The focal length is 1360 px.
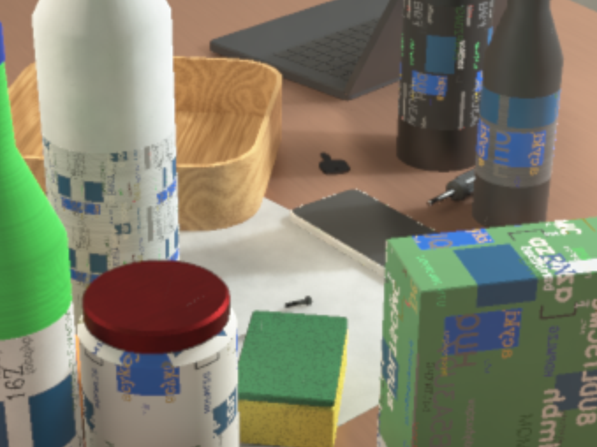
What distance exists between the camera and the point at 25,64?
143.0cm

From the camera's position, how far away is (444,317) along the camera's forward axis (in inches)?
27.79

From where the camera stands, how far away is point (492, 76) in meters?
1.055

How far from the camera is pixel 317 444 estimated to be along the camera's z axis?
837 millimetres

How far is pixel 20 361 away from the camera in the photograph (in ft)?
2.226

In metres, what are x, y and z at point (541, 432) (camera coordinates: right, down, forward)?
(0.133, 0.114, 0.757)

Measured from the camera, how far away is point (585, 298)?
2.368 ft

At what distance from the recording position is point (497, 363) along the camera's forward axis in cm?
72.8

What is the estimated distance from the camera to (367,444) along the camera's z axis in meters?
0.848

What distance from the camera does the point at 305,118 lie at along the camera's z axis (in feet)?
4.278
